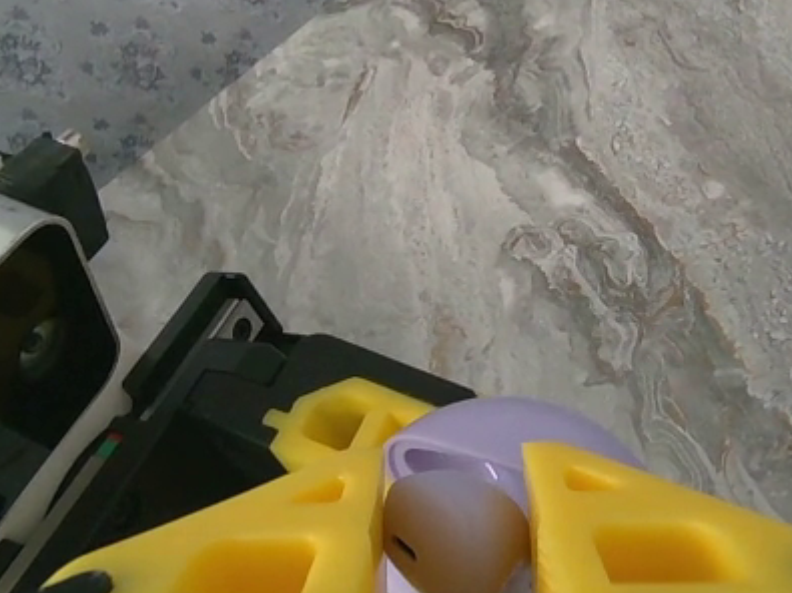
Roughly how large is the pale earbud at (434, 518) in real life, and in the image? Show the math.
Real size ≈ 1.6 cm
Edge pixels: (394, 485), (506, 579)
Size in the image = √((506 − 394)² + (579 − 485)²) = 146 px
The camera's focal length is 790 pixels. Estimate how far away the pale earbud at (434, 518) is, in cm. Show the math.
Depth = focal length × real size / size in the image = 790 × 1.6 / 146 = 8.7 cm
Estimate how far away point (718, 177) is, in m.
0.391
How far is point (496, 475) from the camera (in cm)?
8.8
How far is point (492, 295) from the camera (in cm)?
40.9
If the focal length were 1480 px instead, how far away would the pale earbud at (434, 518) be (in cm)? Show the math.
Depth = focal length × real size / size in the image = 1480 × 1.6 / 146 = 16.2 cm
